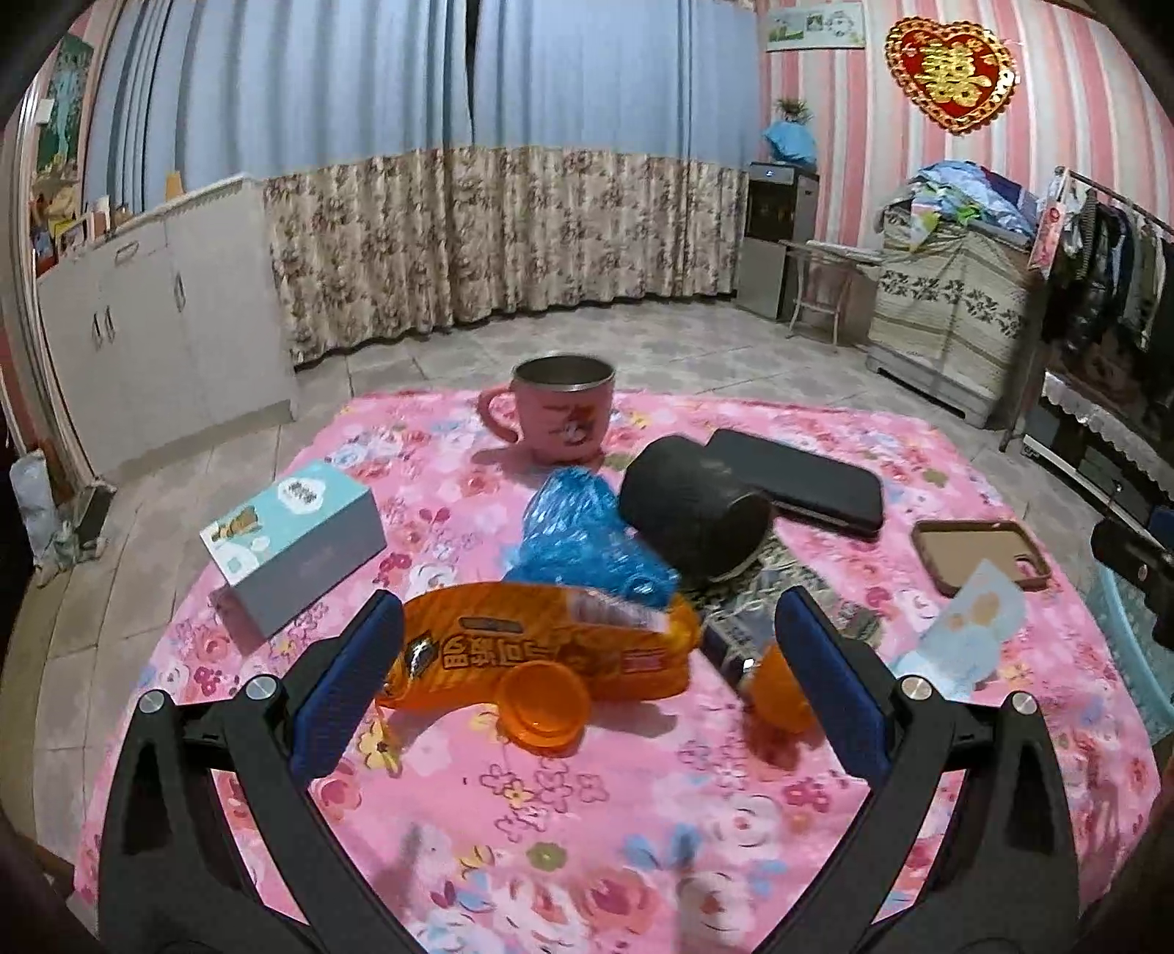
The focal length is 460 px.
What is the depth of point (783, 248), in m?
2.35
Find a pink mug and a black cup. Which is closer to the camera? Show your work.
Pink mug: at (560, 392), depth ≈ 31.6 cm
Black cup: at (687, 505), depth ≈ 23.2 cm
Compare the depths: 23.2 < 31.6
Answer: black cup
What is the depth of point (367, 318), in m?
1.95
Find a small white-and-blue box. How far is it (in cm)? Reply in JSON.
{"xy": [283, 548], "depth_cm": 20.6}
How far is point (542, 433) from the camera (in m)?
0.34
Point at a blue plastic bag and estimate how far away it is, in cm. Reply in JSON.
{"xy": [577, 541], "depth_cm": 21.6}
